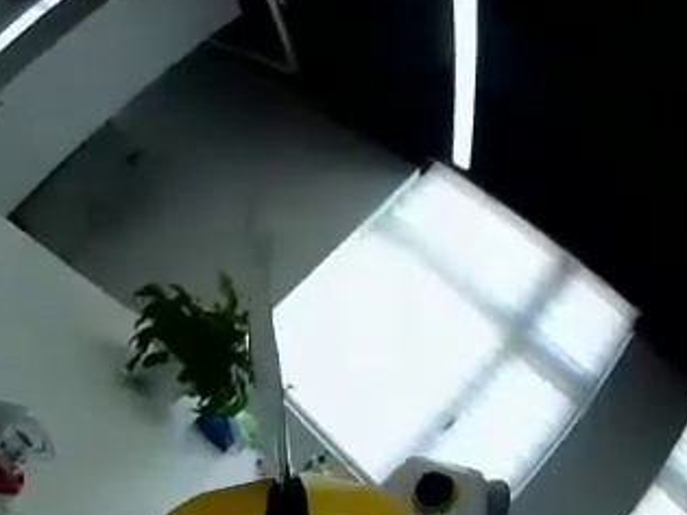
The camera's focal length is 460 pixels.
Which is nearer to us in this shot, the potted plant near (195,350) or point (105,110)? the potted plant near (195,350)
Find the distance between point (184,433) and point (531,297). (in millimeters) about 2231 mm
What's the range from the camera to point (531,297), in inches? about 104.7 in
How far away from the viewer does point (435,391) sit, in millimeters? about 2493 mm
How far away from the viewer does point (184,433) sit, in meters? about 1.073 m
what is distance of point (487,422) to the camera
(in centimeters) about 237.2 cm
